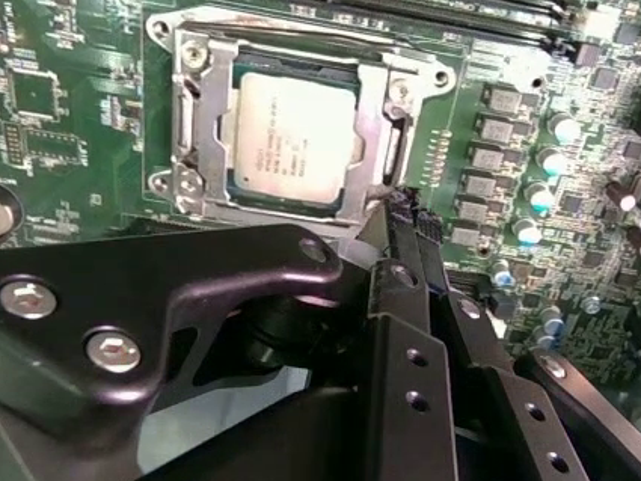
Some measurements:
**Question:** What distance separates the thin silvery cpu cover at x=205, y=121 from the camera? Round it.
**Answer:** 21 cm

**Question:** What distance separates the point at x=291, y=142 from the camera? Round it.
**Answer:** 21 cm

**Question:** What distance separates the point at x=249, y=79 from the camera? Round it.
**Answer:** 20 cm

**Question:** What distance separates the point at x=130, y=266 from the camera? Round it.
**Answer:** 9 cm

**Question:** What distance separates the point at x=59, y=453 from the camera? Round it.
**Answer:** 7 cm

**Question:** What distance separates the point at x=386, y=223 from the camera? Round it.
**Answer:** 16 cm

